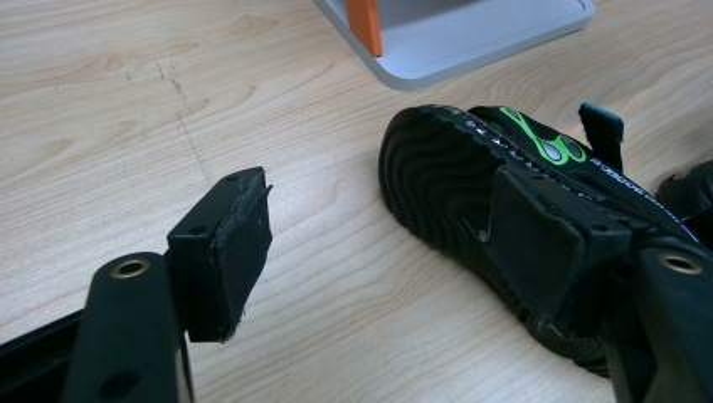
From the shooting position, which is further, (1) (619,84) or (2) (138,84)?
(1) (619,84)

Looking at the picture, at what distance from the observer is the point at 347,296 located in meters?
0.193

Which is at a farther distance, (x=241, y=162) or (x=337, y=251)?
(x=241, y=162)

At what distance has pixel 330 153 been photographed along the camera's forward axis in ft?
0.781

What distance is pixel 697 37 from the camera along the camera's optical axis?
14.48 inches

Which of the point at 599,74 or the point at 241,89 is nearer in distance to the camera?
the point at 241,89

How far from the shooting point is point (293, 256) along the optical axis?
20.0cm

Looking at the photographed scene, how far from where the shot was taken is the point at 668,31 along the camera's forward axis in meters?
0.368

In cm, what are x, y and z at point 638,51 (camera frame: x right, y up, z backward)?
(26.7, 14.3, -34.4)

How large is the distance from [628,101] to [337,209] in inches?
10.62

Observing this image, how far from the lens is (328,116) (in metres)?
0.254

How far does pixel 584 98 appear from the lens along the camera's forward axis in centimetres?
29.9

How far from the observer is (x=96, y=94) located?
0.239 metres

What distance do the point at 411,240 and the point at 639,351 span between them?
15.0cm

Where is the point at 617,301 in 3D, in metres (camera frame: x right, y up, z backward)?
(0.051, -0.019, -0.071)

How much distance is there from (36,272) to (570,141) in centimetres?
27.4

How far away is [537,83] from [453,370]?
24.0cm
